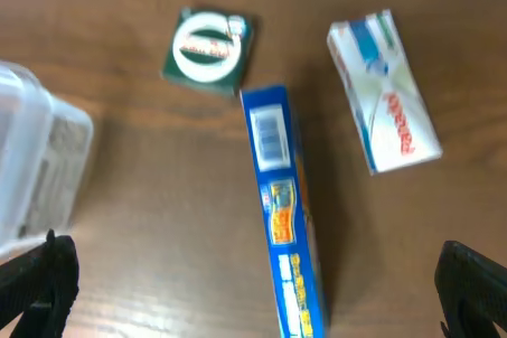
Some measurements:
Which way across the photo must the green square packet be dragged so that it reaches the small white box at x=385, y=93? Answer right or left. right
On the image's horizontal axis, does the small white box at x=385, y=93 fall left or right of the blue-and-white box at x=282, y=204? right
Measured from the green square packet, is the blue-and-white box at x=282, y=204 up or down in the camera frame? down
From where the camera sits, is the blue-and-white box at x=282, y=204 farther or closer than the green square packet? closer
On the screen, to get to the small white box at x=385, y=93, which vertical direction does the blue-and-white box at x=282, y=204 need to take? up
